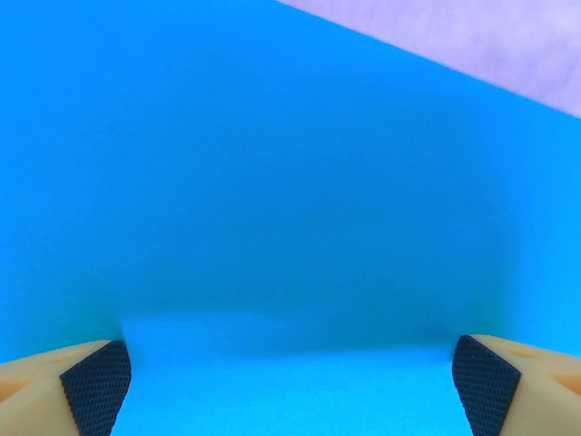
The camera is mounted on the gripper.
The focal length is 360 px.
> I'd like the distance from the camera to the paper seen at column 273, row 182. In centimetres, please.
Approx. 8.0 centimetres
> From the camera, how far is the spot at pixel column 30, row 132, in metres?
Approx. 0.075 metres
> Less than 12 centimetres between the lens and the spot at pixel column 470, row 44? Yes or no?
Yes
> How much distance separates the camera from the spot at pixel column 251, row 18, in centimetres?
Approx. 7.1 centimetres
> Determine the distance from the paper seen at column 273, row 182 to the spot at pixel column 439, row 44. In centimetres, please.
Approx. 4.5 centimetres
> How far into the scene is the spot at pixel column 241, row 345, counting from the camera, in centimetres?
Approx. 9.1 centimetres
